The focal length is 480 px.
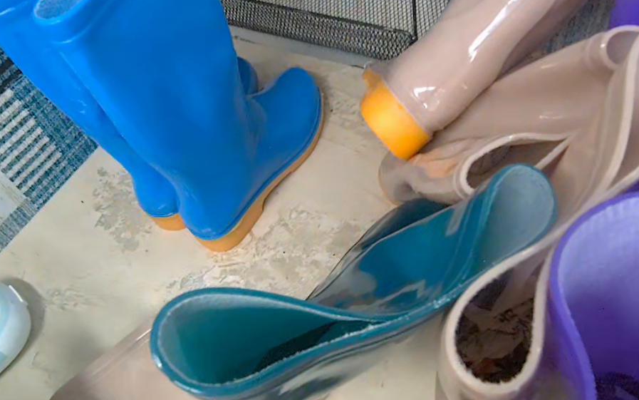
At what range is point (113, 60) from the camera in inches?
12.93

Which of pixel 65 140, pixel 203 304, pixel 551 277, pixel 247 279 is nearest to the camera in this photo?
pixel 551 277

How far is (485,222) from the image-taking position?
0.199 meters

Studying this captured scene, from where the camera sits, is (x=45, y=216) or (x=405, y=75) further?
(x=45, y=216)

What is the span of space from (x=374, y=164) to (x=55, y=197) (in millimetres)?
395

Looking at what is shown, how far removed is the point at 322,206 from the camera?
20.91 inches

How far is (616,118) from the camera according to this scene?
19.0 cm

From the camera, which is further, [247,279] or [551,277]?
[247,279]

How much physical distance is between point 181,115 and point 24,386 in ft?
0.981

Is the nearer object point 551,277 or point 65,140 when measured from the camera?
point 551,277

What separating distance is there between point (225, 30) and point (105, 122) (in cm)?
12.5

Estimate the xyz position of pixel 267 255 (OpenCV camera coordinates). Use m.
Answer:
(-0.054, 0.056, 0.505)

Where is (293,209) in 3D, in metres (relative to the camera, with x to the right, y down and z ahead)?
(-0.028, 0.012, 0.536)

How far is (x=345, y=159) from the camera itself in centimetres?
56.9

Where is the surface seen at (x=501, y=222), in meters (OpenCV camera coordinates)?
(0.077, 0.010, 0.199)

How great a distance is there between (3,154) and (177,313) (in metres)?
0.554

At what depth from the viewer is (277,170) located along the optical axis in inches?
21.30

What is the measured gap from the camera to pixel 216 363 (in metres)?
0.175

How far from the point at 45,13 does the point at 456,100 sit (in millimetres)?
279

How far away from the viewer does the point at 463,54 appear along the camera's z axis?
1.200 feet

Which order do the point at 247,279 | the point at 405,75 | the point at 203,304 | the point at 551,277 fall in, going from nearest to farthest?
the point at 551,277 < the point at 203,304 < the point at 405,75 < the point at 247,279

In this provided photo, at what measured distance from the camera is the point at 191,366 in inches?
6.42

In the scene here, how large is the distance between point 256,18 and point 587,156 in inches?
23.63
